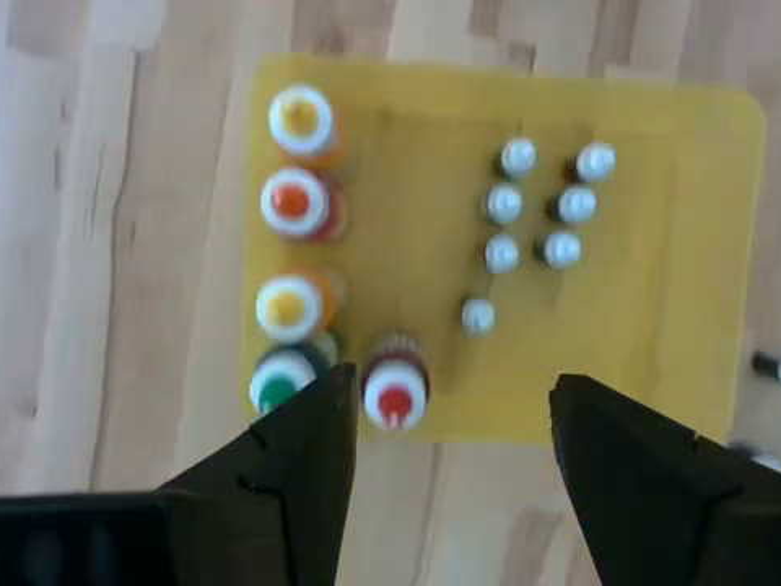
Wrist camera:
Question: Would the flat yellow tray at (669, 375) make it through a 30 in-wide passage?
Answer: Yes.

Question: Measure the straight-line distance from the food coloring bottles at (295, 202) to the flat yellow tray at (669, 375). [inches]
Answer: ~10.2 in.

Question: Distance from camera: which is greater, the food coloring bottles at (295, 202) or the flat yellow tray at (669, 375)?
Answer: The flat yellow tray.

